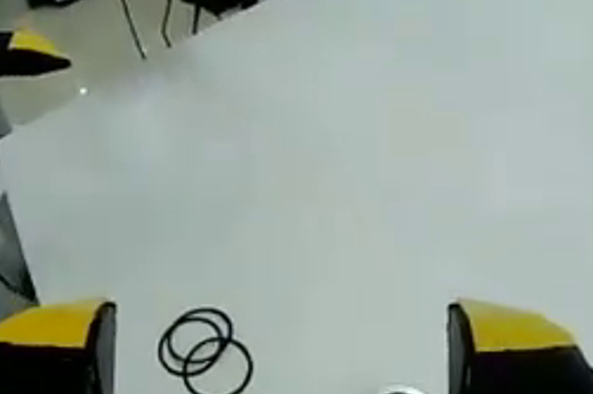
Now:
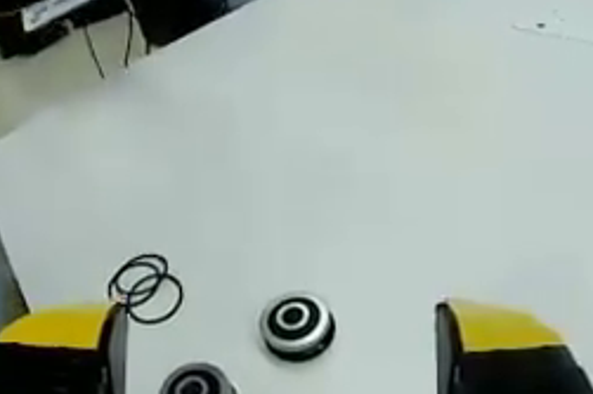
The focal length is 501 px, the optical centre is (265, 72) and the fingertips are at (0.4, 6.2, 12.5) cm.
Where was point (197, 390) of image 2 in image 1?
out of view
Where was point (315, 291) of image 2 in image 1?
[419, 385]
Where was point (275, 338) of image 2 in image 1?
out of view
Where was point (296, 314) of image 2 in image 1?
out of view
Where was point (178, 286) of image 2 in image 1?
[246, 356]
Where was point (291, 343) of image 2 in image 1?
out of view
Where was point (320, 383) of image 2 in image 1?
out of view
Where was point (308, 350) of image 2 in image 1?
out of view
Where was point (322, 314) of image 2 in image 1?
out of view
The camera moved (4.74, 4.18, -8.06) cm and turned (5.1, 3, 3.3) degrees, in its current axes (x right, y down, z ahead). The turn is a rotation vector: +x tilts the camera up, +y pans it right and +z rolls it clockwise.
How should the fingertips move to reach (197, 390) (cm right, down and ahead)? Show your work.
Same point in image 1: out of view, so can't triangulate
Estimated depth ≈ 23.2 cm
Right of the camera ≈ -3.7 cm
Down from the camera ≈ 17.4 cm
From the fingertips = (right, down, depth) - fingertips = (-3.7, 17.4, 23.2) - (0.4, 6.2, 12.5) = (-4.1, 11.2, 10.7) cm
Would closing now pinch that exact spot? no
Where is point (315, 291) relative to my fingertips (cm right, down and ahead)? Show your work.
Same point in image 1: (419, 385)
Lens distortion: too large to triangulate
Estimated depth ≈ 30.0 cm
Right of the camera ≈ 3.2 cm
Down from the camera ≈ 14.1 cm
From the fingertips = (right, down, depth) - fingertips = (3.2, 14.1, 30.0) - (0.4, 6.2, 12.5) = (2.8, 7.9, 17.5) cm
Would closing now pinch that exact spot? no
